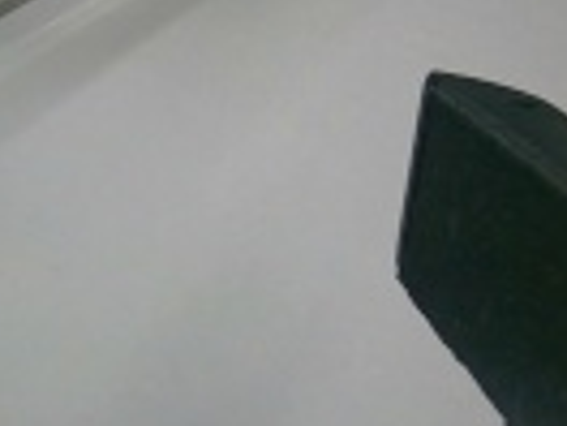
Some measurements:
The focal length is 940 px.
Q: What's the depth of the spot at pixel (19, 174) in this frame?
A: Maybe 0.194 m.
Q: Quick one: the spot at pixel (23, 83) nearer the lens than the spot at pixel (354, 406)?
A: Nope
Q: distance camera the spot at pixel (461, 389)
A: Roughly 0.183 m.
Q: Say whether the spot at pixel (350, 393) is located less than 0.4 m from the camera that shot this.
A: Yep
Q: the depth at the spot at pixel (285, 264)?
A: Estimated at 0.194 m.
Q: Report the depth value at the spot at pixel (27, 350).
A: That's 0.165 m.
